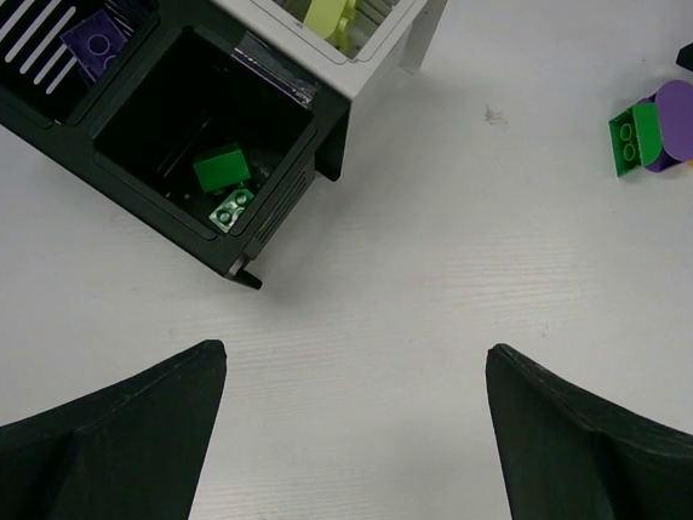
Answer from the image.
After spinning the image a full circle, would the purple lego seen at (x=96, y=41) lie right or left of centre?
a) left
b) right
a
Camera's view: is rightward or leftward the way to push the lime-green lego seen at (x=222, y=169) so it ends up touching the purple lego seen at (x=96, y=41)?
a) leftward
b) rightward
a
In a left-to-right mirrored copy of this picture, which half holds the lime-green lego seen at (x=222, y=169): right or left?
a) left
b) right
b
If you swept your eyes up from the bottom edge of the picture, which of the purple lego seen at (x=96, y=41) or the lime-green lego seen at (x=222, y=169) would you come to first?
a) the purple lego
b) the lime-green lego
b
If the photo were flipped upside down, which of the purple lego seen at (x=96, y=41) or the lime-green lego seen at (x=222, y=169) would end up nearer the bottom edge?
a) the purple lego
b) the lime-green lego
a
